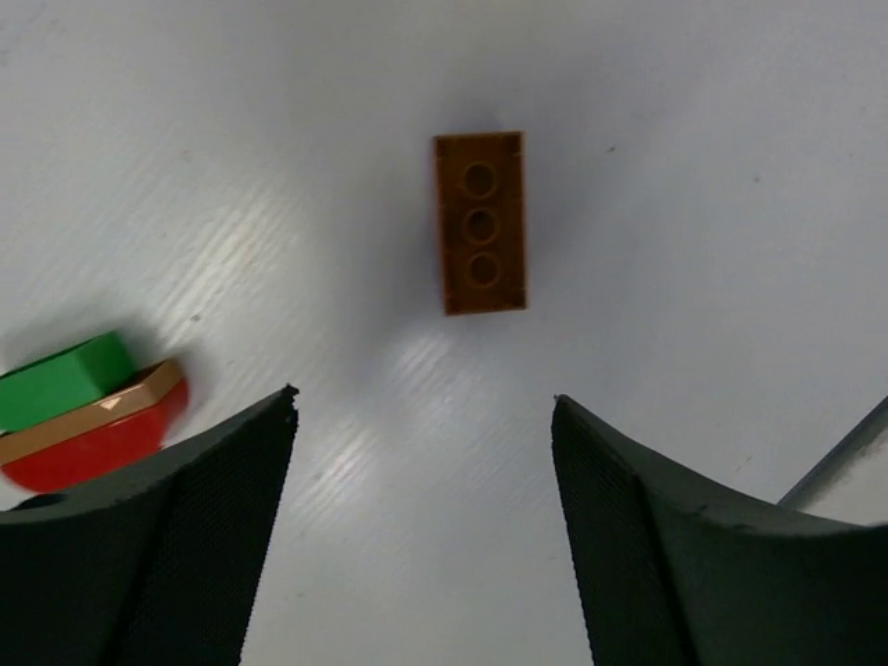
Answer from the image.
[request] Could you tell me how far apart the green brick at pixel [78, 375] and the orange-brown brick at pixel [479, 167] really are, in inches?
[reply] approx. 6.3 in
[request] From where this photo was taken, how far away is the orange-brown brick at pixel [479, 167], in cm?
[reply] approx. 19.2 cm
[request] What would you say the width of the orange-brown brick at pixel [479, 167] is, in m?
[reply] approx. 0.031 m
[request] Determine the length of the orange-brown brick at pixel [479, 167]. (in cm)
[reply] approx. 6.3 cm
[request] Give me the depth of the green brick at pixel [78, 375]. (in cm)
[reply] approx. 19.2 cm
